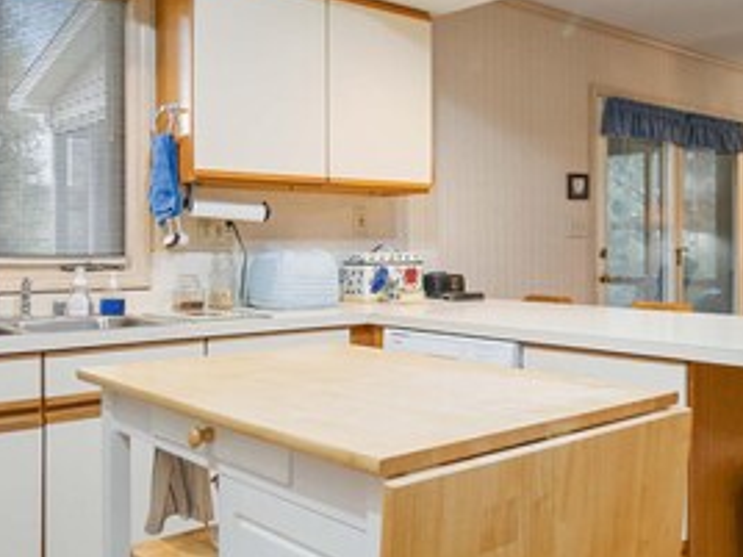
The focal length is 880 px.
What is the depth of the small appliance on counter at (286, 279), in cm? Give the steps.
Edges: (243, 280), (339, 280)
Real span ≈ 38.3 cm
Span in the image = 339 − 243 = 96 px
Distance from the camera = focal length × real span / span in the image = 880 × 38.3 / 96 = 351.1 cm
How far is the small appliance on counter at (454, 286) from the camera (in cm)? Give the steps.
Edges: (424, 292), (483, 292)
Real span ≈ 27.0 cm
Span in the image = 483 − 424 = 59 px
Distance from the camera = focal length × real span / span in the image = 880 × 27.0 / 59 = 402.7 cm
